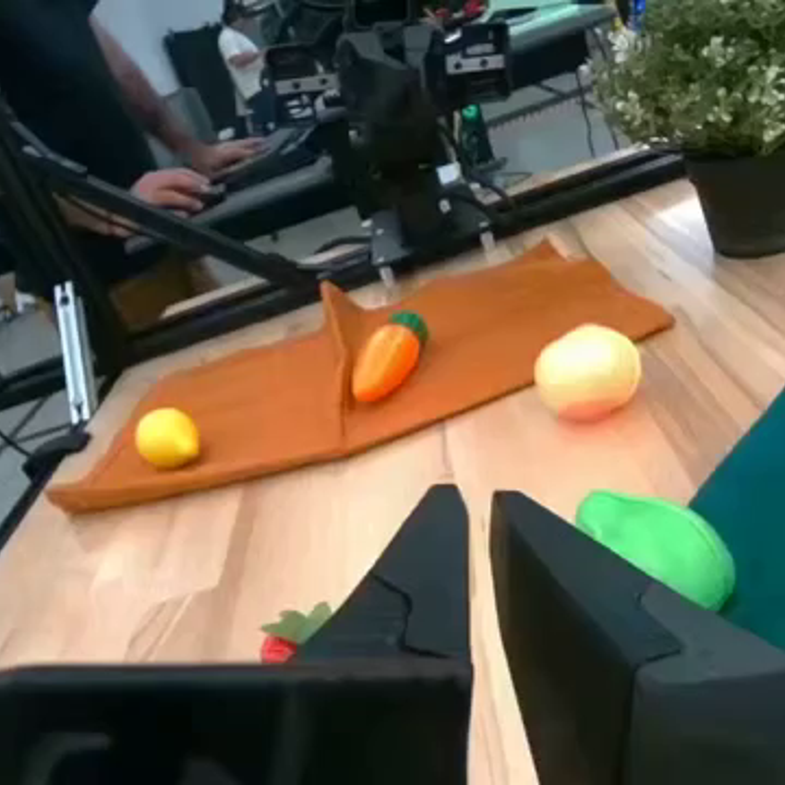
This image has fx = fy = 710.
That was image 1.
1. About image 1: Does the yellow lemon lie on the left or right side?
left
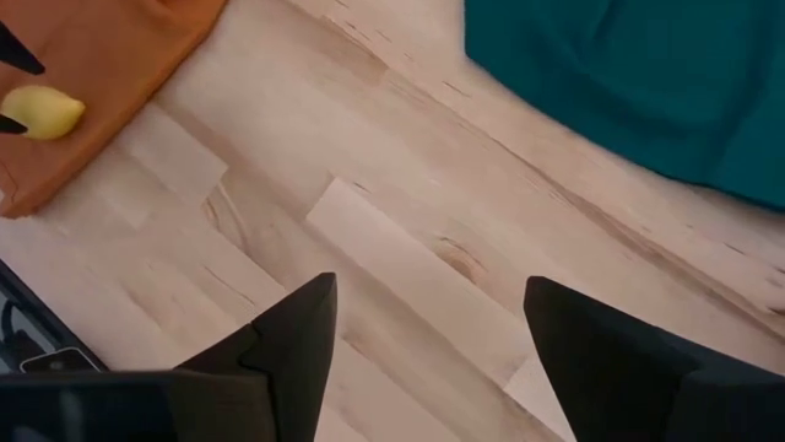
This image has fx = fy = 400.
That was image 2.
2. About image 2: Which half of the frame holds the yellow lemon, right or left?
left
